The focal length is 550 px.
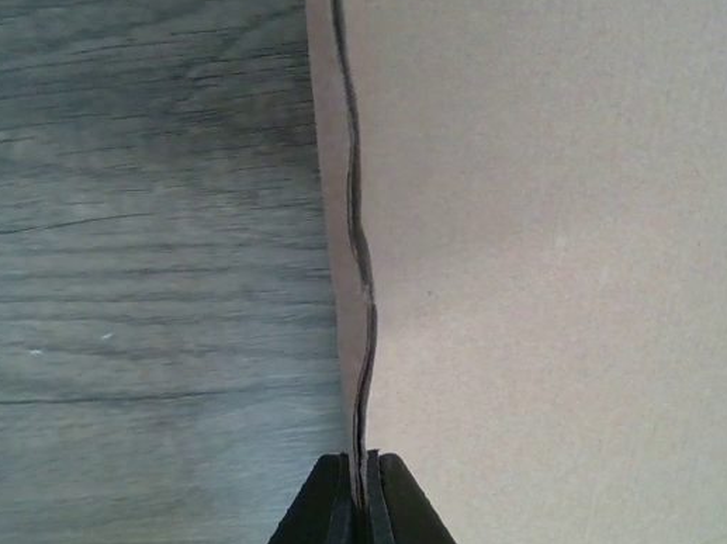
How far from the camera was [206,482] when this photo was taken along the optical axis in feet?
0.67

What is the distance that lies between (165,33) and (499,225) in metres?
0.12

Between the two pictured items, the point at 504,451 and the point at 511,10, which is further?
the point at 504,451

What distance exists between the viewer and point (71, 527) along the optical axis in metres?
0.20

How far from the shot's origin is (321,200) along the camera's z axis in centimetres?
18.7

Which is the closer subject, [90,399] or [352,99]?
[352,99]

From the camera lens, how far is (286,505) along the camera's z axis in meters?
0.21

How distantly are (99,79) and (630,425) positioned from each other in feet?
0.71

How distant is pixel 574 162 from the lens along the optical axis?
0.18m

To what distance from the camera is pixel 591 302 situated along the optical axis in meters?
0.19

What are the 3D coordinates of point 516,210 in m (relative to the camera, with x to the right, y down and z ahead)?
(0.048, -0.019, 0.175)

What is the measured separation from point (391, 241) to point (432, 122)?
37 mm

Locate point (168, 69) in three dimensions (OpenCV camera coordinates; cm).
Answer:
(-6.2, -6.4, 17.4)

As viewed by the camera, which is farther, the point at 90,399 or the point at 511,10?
the point at 90,399

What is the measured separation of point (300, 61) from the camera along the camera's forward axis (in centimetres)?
17.7

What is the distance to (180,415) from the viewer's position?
7.78 inches

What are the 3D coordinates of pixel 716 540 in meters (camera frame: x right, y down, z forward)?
(0.142, 0.108, 0.218)

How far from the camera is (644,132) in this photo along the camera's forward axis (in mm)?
178

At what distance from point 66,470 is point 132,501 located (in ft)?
0.09

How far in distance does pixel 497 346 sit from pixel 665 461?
0.09 m

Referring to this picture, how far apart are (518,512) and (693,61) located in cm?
16.3
